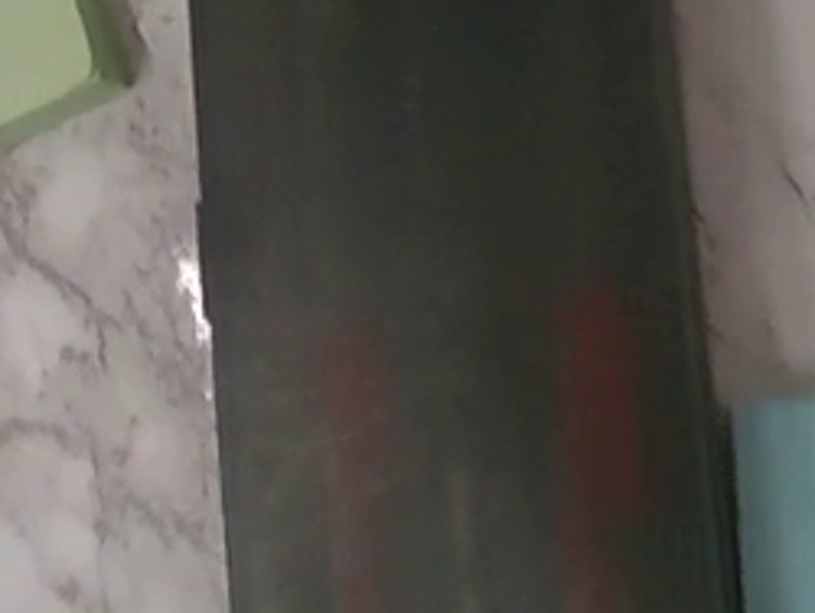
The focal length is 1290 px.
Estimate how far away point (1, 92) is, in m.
0.214
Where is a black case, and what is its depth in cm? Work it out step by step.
Location: (444, 242)
Edges: (204, 278), (692, 239)
Apparent size = sqrt((692 - 204)**2 + (278 - 239)**2) = 490 px
True size ~ 6.9 cm
Depth = focal length * true size / apparent size = 1290 * 6.9 / 490 = 18.2 cm
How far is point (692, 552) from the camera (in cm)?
16.6
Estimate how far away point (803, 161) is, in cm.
18.5
